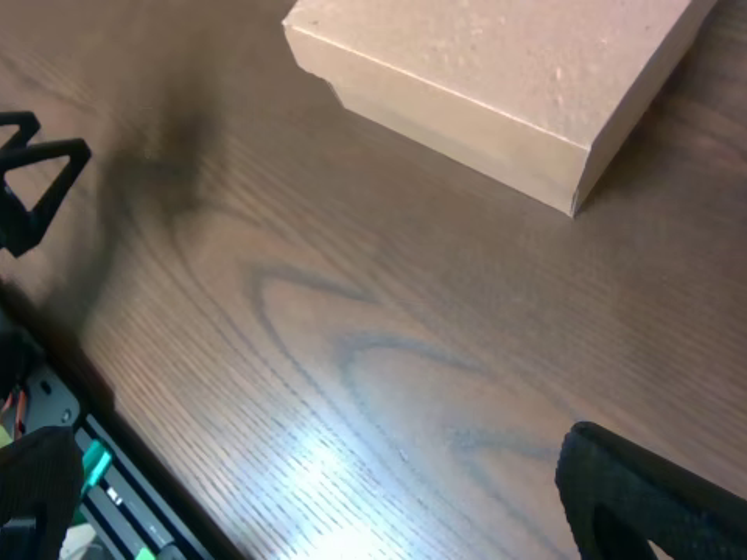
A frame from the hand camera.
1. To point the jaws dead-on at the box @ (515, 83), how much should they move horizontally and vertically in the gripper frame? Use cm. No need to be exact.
right 10 cm, then up 6 cm
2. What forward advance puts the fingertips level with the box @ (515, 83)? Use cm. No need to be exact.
approx. 19 cm
